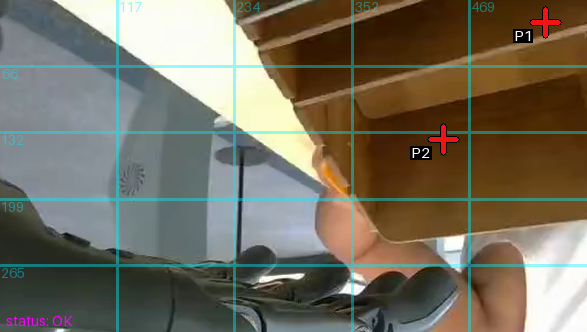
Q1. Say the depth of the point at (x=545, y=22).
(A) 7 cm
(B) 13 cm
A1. B

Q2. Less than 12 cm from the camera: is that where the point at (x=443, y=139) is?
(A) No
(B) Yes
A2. A

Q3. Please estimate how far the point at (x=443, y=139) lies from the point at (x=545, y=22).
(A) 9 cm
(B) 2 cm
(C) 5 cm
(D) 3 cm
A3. A

